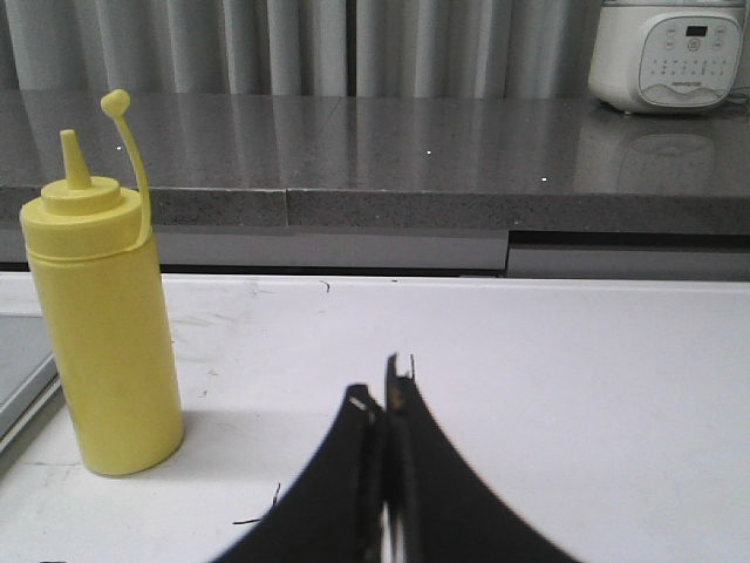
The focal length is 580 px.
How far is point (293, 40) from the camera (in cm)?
110.5
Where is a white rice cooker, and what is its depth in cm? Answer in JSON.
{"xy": [668, 53], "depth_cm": 82.1}
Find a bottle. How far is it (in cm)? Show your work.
Pixel: (106, 323)
Endpoints: (70, 131), (136, 471)
Span in the image = √((136 − 70)² + (471 − 131)²) = 346 px
True span ≈ 20.0 cm
Depth = focal length × true span / span in the image = 580 × 20.0 / 346 = 33.5 cm
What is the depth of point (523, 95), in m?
1.156
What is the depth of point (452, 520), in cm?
6.8
